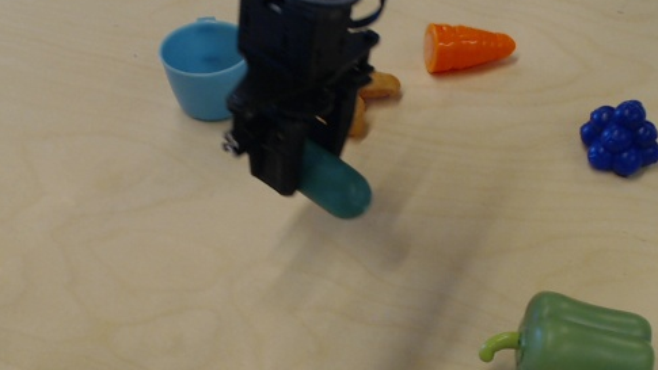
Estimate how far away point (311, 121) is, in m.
0.434
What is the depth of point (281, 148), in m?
0.390
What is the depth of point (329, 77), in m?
0.389
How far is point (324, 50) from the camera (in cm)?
37.5
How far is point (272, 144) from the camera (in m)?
0.393
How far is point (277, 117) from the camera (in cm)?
38.4
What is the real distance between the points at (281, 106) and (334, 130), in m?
0.048
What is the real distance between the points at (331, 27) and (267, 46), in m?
0.034
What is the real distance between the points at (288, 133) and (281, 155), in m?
0.013
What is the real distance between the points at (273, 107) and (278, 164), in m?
0.029
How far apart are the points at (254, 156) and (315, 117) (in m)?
0.040
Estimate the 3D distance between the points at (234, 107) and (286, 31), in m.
0.043
